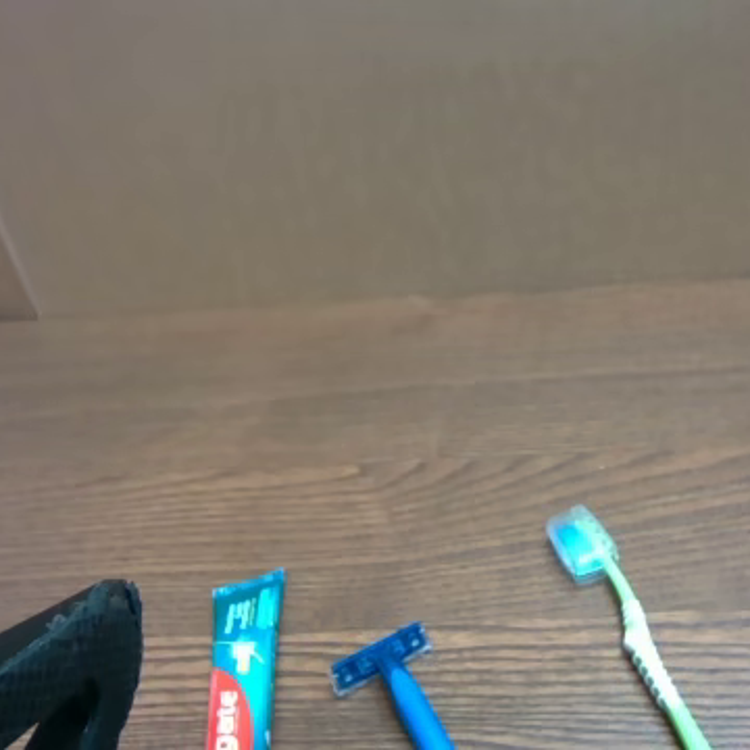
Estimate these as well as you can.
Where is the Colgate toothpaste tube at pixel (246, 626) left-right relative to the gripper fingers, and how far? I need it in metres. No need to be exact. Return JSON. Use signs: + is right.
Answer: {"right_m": -0.10}
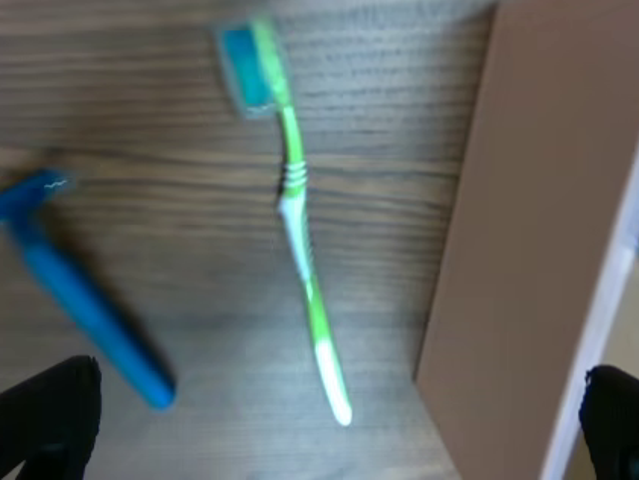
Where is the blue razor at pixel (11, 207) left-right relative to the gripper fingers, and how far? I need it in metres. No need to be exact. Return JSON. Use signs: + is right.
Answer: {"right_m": -0.13}
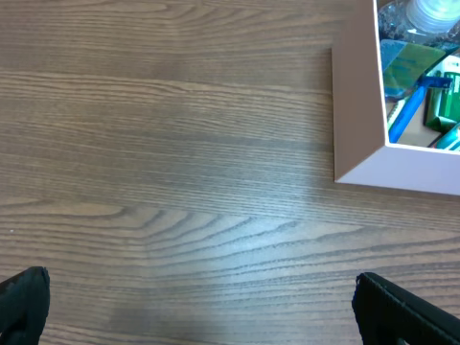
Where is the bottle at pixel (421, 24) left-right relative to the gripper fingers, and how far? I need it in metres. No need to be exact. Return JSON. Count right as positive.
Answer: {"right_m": 0.19}
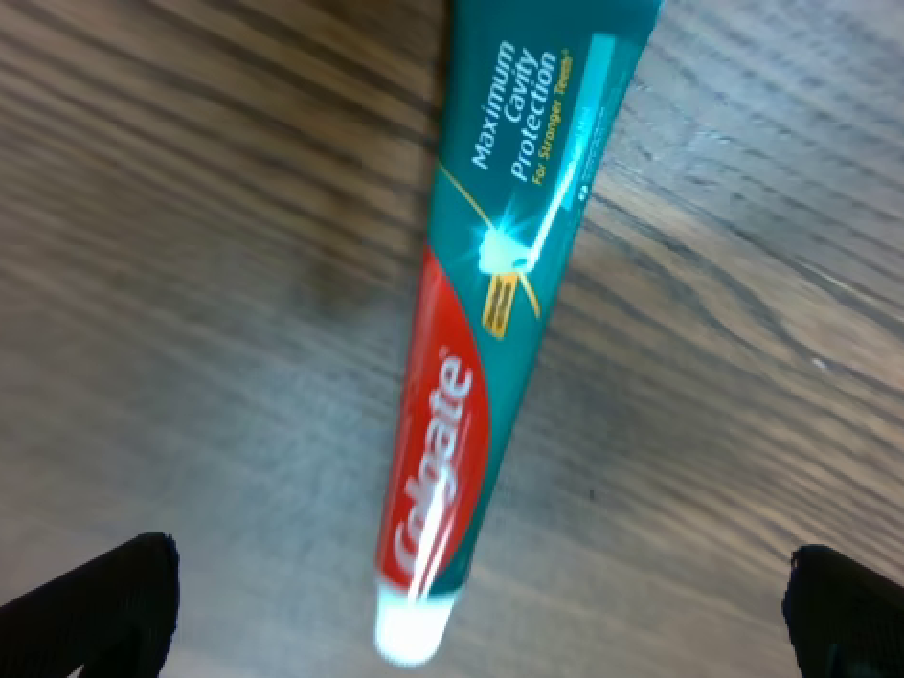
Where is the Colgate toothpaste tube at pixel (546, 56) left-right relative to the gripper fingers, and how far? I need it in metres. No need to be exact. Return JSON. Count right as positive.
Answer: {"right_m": 0.01}
